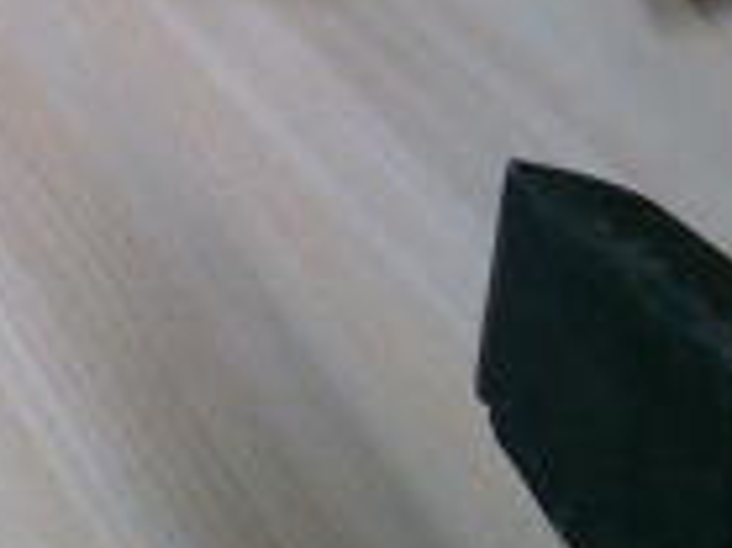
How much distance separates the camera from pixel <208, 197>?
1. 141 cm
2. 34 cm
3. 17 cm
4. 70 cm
3
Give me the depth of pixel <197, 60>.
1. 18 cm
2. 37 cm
1
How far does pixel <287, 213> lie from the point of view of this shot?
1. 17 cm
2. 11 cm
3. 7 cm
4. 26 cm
1
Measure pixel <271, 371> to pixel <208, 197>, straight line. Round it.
3 cm
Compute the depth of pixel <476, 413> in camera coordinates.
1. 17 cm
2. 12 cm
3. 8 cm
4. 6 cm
1
